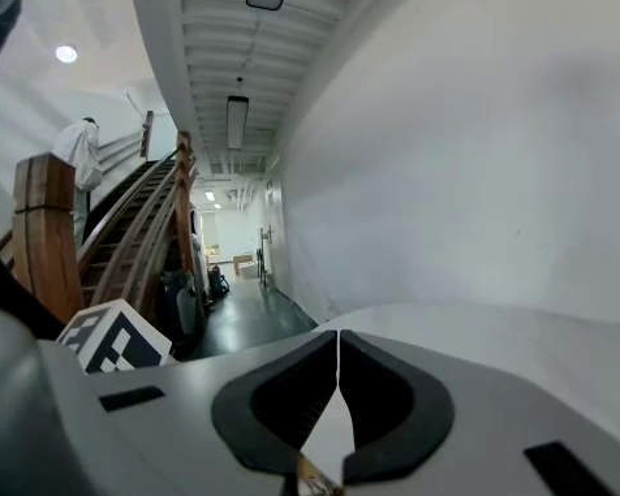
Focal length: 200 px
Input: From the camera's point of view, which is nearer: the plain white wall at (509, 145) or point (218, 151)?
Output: plain white wall at (509, 145)
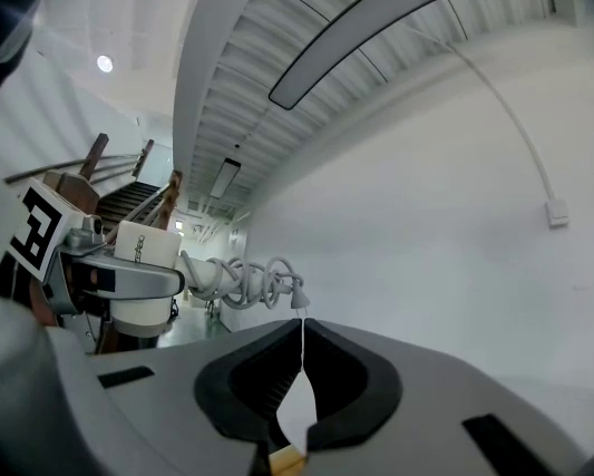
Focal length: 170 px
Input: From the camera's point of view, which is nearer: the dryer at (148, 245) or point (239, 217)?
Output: dryer at (148, 245)
